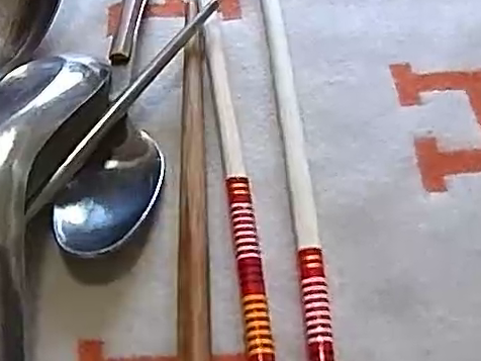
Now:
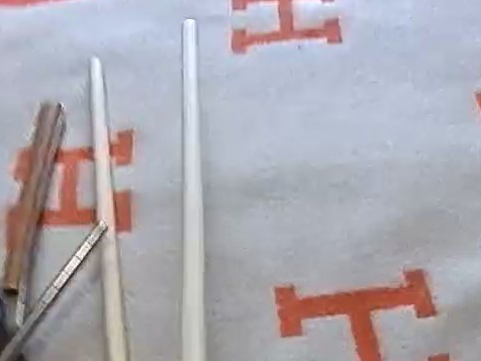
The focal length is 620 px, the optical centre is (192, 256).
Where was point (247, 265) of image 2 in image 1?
[360, 46]
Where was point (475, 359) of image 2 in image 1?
out of view
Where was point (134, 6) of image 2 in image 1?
out of view
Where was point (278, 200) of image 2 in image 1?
out of view
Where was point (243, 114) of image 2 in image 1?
out of view
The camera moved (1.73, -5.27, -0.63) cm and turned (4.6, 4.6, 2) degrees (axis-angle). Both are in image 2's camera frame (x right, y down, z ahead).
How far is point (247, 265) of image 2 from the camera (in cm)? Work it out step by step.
In image 1: (360, 46)
Lens distortion: too large to triangulate
Estimated depth ~ 18.6 cm
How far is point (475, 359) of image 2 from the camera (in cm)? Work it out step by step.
In image 1: out of view, so can't triangulate
Estimated depth ~ 15.8 cm
